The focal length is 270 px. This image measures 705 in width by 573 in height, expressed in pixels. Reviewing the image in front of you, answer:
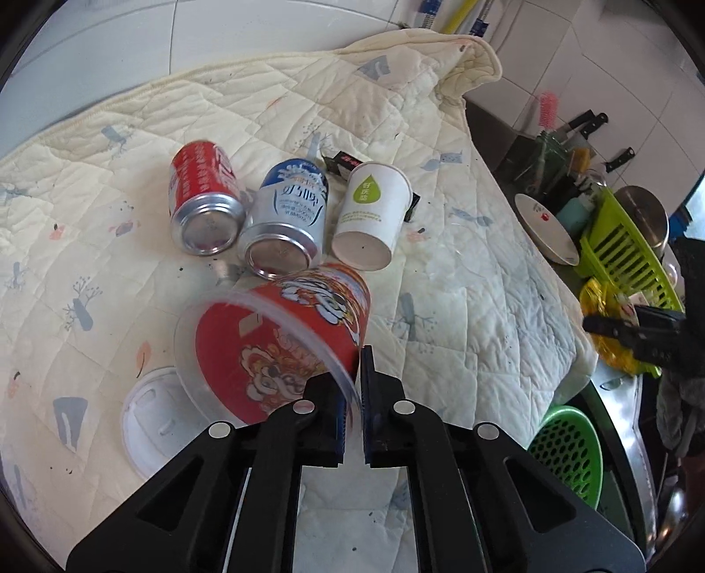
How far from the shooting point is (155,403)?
5.37 inches

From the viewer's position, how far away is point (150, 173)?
22.8 cm

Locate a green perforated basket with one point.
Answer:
[569, 454]

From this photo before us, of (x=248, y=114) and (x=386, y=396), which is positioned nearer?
(x=386, y=396)

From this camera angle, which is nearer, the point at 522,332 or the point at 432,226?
the point at 522,332

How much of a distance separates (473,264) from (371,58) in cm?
31.4

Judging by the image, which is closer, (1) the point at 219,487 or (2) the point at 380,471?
(1) the point at 219,487

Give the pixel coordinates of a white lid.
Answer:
(154, 419)

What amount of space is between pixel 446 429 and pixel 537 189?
0.725 meters

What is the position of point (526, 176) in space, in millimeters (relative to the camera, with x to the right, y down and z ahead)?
(442, -280, 558)

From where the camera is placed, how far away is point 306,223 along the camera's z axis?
18.4cm

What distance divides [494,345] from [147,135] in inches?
17.92

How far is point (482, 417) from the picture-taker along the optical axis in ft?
0.656

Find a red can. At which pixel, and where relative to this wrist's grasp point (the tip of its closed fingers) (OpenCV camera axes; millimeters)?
(203, 199), offset (-110, -97, 38)

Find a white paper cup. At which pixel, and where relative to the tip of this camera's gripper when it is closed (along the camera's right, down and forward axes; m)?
[372,216], offset (0.015, -0.090, 0.083)

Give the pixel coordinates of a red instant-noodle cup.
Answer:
(282,344)

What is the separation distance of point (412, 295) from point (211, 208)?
0.621 feet

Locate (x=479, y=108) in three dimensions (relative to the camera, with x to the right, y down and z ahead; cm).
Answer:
(30.3, -42.9, 50.9)

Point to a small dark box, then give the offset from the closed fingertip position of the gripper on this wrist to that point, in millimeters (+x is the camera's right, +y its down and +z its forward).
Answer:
(342, 161), offset (-14, -176, 159)

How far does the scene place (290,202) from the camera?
18.9 centimetres

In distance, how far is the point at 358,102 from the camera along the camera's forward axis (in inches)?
11.71

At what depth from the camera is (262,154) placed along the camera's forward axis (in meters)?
0.294

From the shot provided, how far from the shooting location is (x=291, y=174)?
21.3 cm
